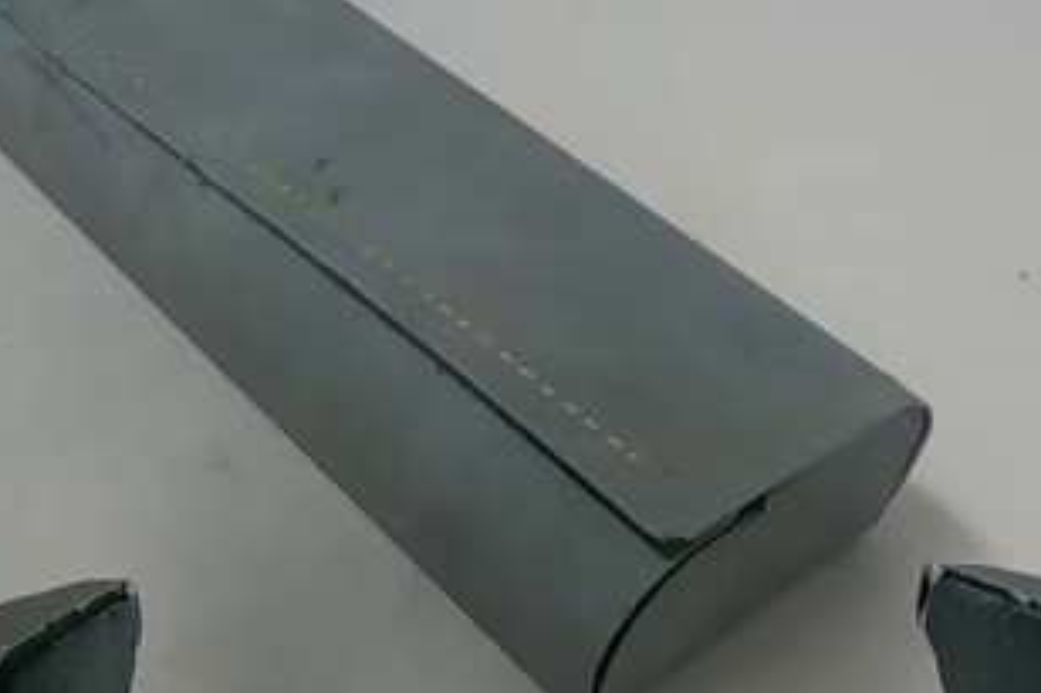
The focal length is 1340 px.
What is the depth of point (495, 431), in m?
0.135
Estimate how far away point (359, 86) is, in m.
0.176
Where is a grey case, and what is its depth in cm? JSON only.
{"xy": [606, 441], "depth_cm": 13.2}
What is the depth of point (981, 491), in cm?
17.1
